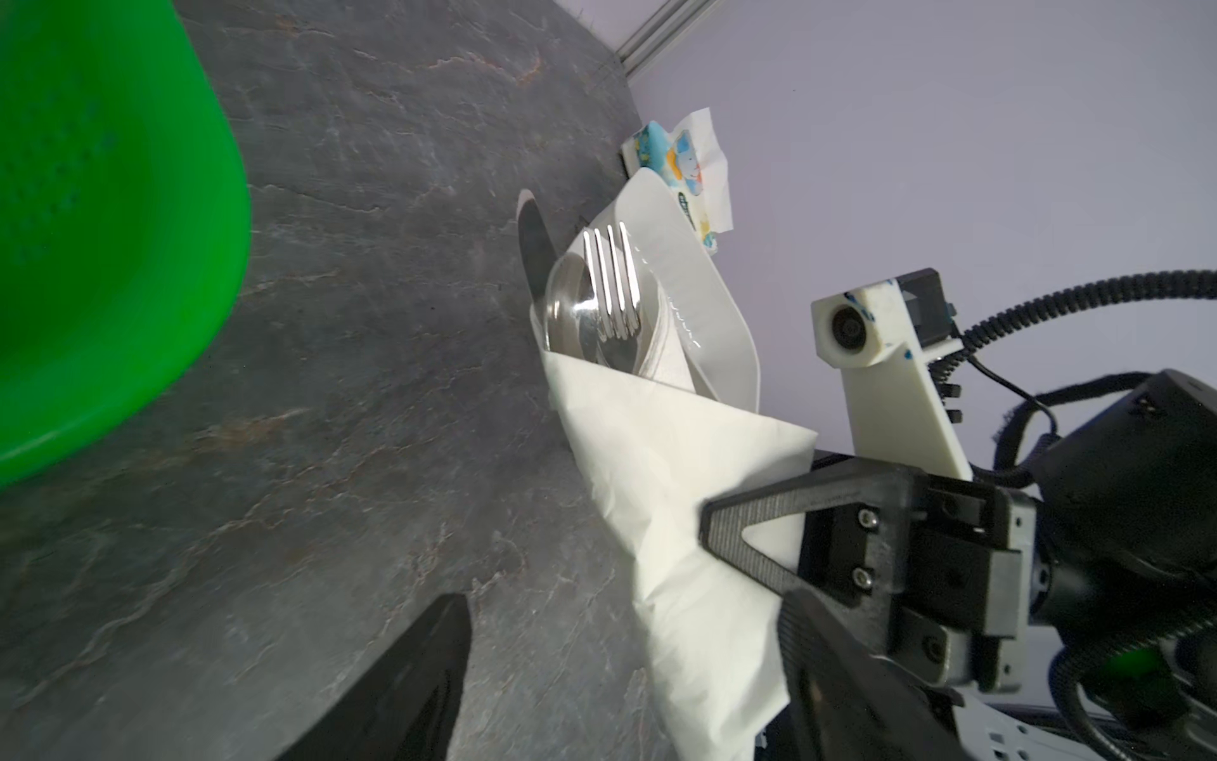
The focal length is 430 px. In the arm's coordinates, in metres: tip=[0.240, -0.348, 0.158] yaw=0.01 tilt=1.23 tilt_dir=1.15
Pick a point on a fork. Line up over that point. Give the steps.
Fork: pixel (610, 257)
Spot straight below the gripper: (339, 644)
Error right in the image ≈ 0.008 m
Error up in the image ≈ 0.116 m
Image right, in the arm's axes = (cos(yaw), sin(yaw)) = (cos(0.01), sin(0.01)) = (1.000, 0.010)
Image up, in the arm's axes = (-sin(yaw), cos(yaw)) = (-0.010, 1.000)
Move = error right · image right + error up · image up = 0.008 · (1.000, 0.010) + 0.116 · (-0.010, 1.000) = (0.007, 0.116) m
Goal = tip + move = (0.240, -0.348) + (0.007, 0.116) = (0.247, -0.232) m
Length of the move = √(0.007² + 0.116²) = 0.116 m
Already lined up (within 0.02 m)? 0.116 ≥ 0.02, so no
